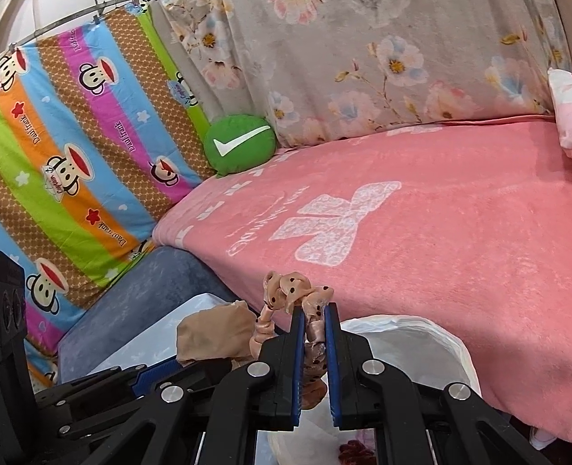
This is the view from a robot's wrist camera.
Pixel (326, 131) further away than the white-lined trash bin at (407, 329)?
Yep
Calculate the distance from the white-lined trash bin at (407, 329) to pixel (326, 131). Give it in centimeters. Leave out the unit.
97.2
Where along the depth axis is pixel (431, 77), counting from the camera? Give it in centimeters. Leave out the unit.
65.5
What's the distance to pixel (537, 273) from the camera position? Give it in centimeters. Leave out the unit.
23.7
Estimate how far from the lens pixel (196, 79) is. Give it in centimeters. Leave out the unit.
117.7
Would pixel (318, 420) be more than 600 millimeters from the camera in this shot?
Nope
